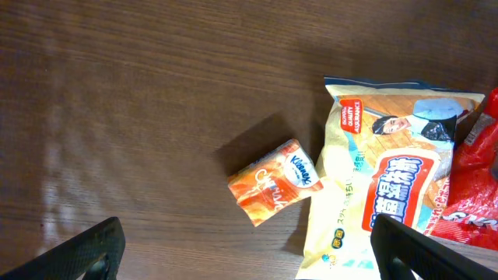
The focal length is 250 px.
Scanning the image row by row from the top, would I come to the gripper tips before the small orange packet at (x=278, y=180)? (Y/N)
N.
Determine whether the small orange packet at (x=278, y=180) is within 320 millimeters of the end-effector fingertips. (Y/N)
Y.
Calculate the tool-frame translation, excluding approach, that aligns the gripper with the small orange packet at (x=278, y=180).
Right by 27 millimeters, down by 59 millimeters.
